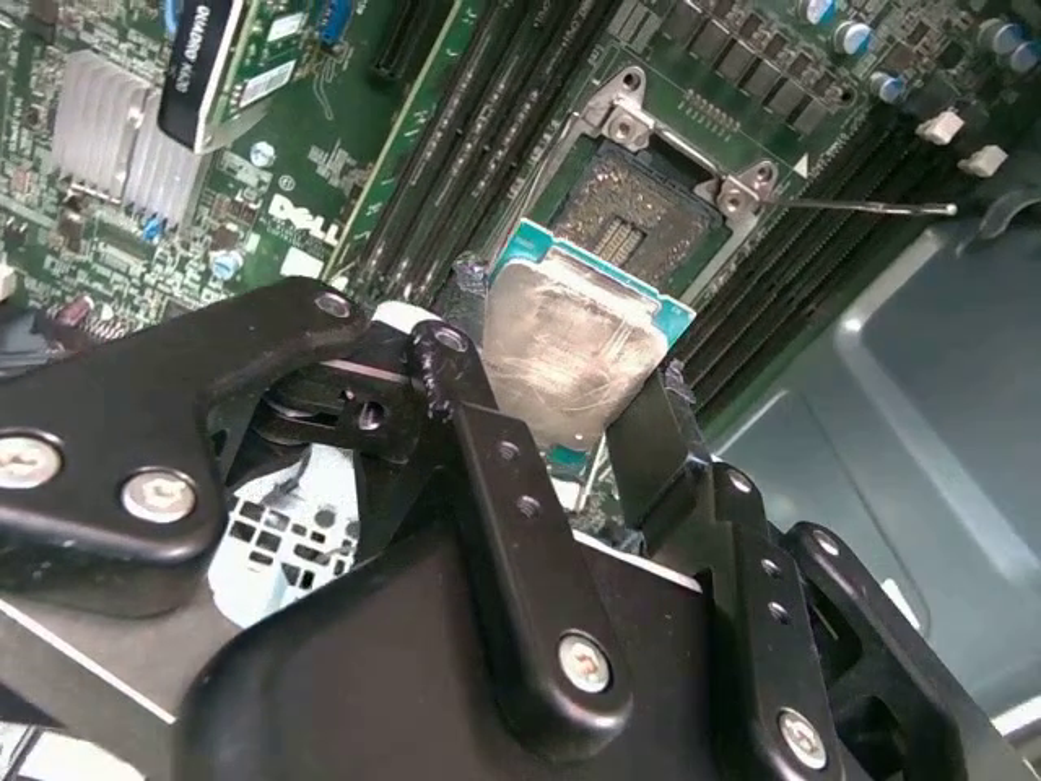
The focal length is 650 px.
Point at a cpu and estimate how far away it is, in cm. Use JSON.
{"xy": [578, 350], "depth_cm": 14.4}
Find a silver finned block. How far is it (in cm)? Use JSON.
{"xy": [106, 130], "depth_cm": 20.4}
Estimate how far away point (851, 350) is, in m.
0.240
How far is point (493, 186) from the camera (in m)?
0.220
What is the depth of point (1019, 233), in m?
0.200
